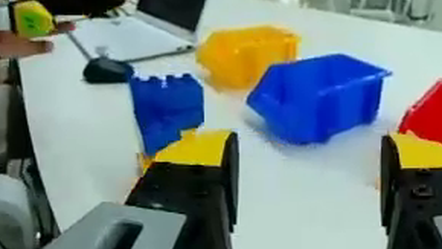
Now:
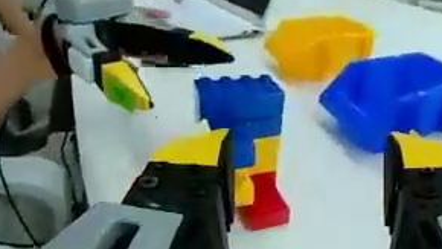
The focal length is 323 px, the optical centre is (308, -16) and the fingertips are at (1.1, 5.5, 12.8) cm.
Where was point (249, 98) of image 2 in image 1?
[173, 92]
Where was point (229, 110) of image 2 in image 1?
[157, 104]
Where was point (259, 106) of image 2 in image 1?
[182, 98]
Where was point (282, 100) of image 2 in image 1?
[201, 91]
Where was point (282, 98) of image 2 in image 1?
[201, 90]
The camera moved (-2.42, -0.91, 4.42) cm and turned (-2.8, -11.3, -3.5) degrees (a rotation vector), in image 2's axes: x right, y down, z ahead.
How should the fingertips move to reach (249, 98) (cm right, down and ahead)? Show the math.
Match in image 1: (173, 92)
Lens distortion: too large to triangulate
Estimated depth ≈ 21.3 cm
Right of the camera ≈ -4.1 cm
Down from the camera ≈ 8.0 cm
Offset = (right, down, depth) − fingertips = (-4.1, 8.0, 21.3) − (1.1, 5.5, 12.8) = (-5.2, 2.5, 8.5) cm
Between the fingers? no
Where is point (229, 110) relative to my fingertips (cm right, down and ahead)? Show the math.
Match in image 1: (157, 104)
Lens distortion: too large to triangulate
Estimated depth ≈ 20.9 cm
Right of the camera ≈ -5.5 cm
Down from the camera ≈ 8.8 cm
Offset = (right, down, depth) − fingertips = (-5.5, 8.8, 20.9) − (1.1, 5.5, 12.8) = (-6.6, 3.3, 8.1) cm
Between the fingers? no
